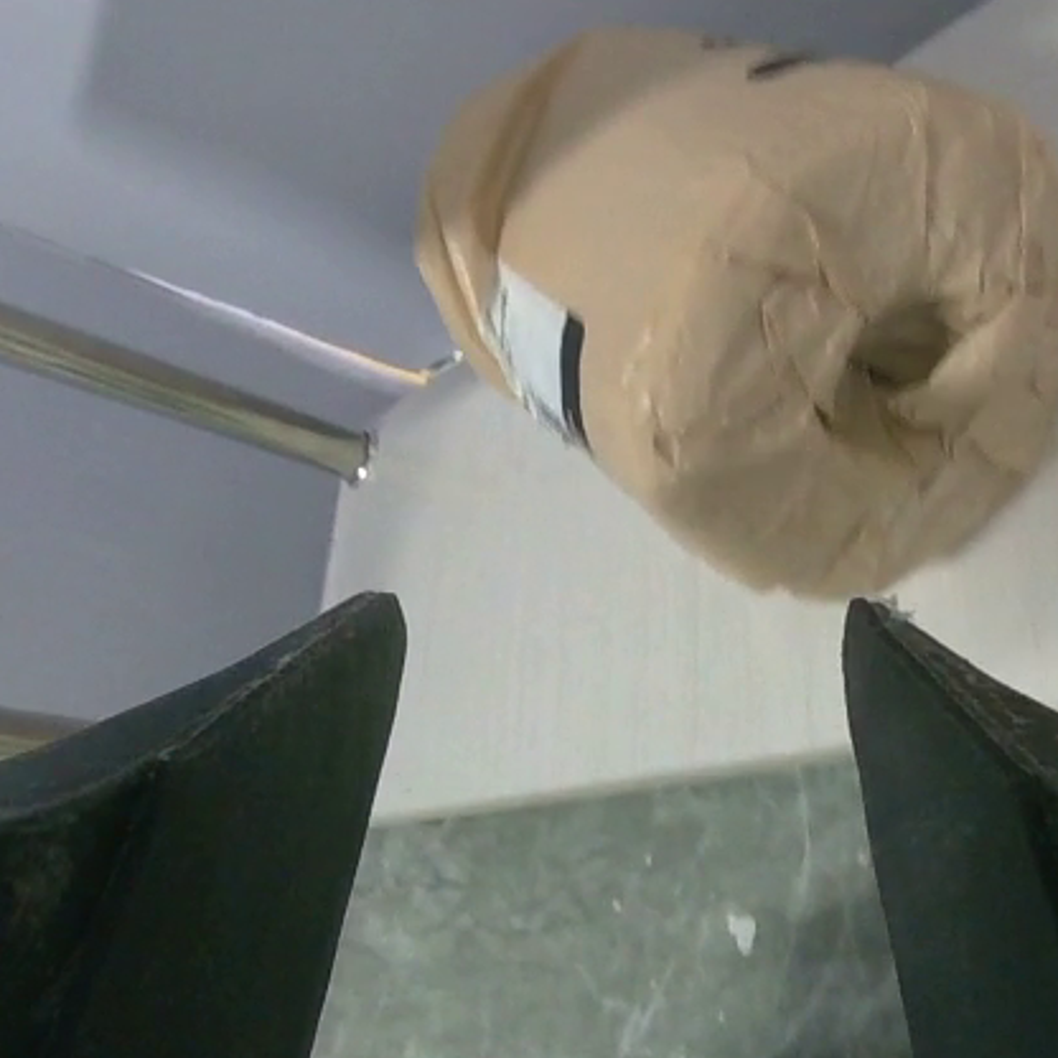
Input: Longest side of the tan paper-towel roll near [792, 286] — how long?
Output: Approx. 6.2in
Input: What gripper opening do I need for the tan paper-towel roll near [792, 286]?
Output: Approx. 3.6in
Input: From where this photo was taken, how far away is the tan paper-towel roll near [792, 286]?
Output: Approx. 6.8in
